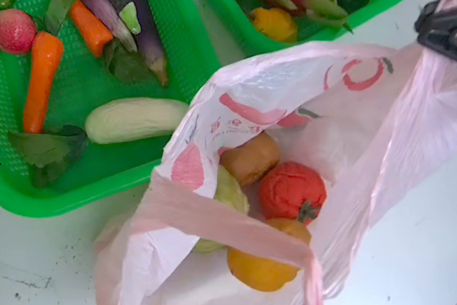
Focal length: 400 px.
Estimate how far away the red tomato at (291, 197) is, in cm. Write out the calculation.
Physical size ≈ 5.8 cm
Edges: (290, 218), (295, 162)
Size in the image = √((295 − 290)² + (218 − 162)²) = 56 px
Depth = focal length × physical size ÷ size in the image = 400 × 5.8 ÷ 56 = 41.4 cm
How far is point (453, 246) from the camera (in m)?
0.494
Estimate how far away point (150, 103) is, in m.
0.462
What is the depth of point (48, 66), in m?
0.485
